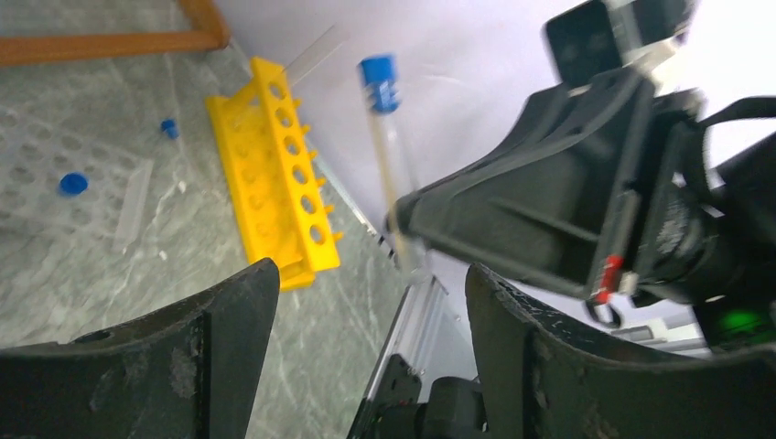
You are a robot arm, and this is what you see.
**would 24 centimeters of forward travel leave the gripper short of the yellow holed rack @ (303, 244)
A: Yes
B: No**
B

**To get my fingers lined up with the yellow holed rack @ (303, 244), which way and how far do I move sideways?
A: 7.4 centimeters to the left
B: 7.4 centimeters to the right**
A

